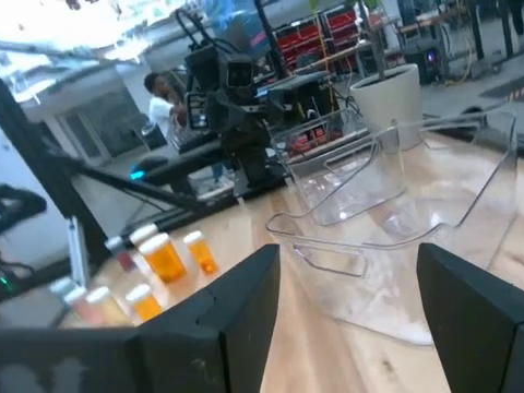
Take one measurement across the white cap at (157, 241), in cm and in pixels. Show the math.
True size ≈ 4.2 cm
Endpoints: (141, 251), (167, 236)
Size in pixels = sqrt((167 - 141)^2 + (251 - 236)^2) = 30 px
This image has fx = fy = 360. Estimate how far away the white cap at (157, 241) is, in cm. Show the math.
Distance = focal length * true size / size in pixels = 360 * 4.2 / 30 = 50.4 cm
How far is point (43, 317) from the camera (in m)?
0.555
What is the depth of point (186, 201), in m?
0.746
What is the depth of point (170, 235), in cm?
71.5
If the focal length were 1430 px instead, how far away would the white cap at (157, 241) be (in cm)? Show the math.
Distance = focal length * true size / size in pixels = 1430 * 4.2 / 30 = 200.2 cm
